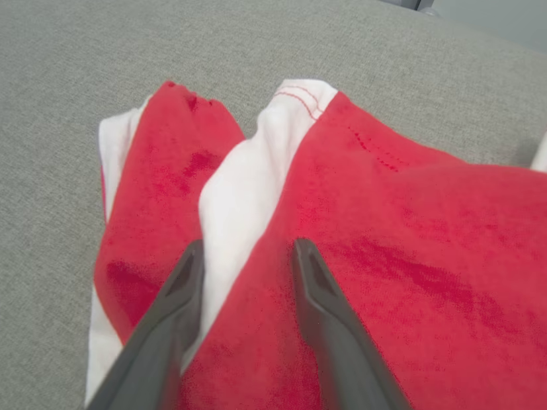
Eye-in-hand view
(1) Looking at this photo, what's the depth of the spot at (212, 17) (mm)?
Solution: 248
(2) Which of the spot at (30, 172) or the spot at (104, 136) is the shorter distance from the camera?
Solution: spot at (104, 136)
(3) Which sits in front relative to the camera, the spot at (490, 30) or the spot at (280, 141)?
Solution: spot at (280, 141)
